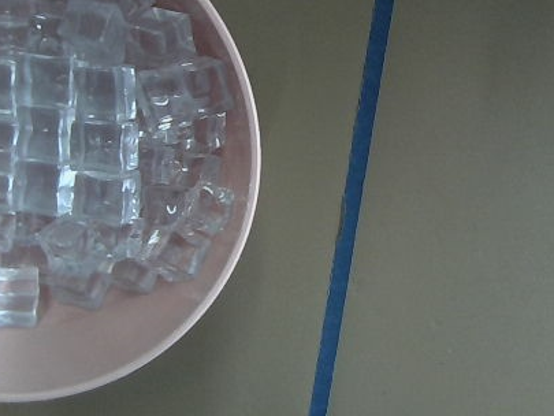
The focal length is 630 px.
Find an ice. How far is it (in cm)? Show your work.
Position in the image: (7, 300)
Endpoints: (7, 267), (7, 326)
Apparent size = 326 - 267 = 59 px
Real size ≈ 2.7 cm
Distance from the camera = focal length · real size / apparent size = 630 · 2.7 / 59 = 28.8 cm
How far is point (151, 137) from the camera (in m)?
0.287
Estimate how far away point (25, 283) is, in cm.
29.5
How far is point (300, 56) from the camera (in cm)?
33.6
